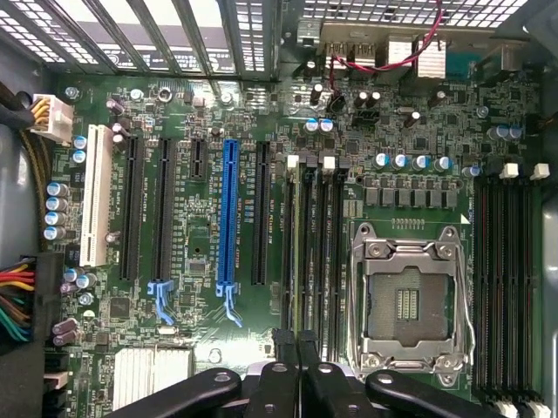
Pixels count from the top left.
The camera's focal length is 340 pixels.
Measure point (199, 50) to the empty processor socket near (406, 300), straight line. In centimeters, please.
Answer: 19.8 centimeters.
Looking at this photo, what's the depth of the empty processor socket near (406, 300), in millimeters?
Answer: 221 millimeters.
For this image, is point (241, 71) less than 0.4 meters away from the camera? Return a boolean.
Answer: True
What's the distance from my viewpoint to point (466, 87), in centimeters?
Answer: 23.3 centimeters.
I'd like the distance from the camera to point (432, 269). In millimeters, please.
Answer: 218 millimeters.
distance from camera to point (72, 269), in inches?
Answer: 8.3 inches.
